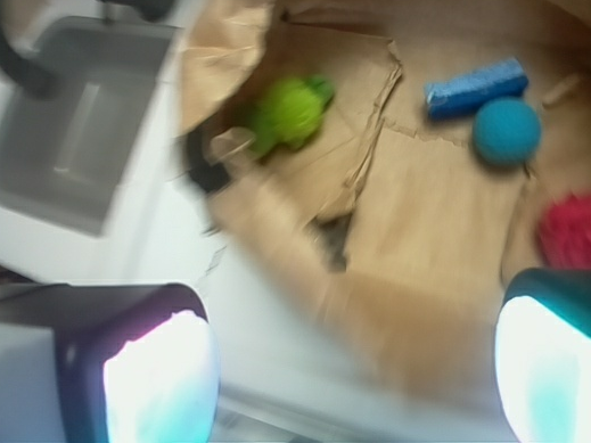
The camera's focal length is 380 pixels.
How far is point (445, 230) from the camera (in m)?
0.25
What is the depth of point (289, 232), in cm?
13.0
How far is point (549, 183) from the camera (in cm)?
24.2
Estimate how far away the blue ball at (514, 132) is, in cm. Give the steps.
Real size ≈ 3.9 cm
Endpoints: (473, 132), (540, 132)
Apparent size = 540 − 473 = 67 px
Distance = focal length × real size / apparent size = 380 × 3.9 / 67 = 22.1 cm
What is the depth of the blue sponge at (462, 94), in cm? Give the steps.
Real size ≈ 6.8 cm
Endpoints: (427, 105), (525, 75)
Apparent size = √((525 − 427)² + (105 − 75)²) = 102 px
Distance = focal length × real size / apparent size = 380 × 6.8 / 102 = 25.3 cm
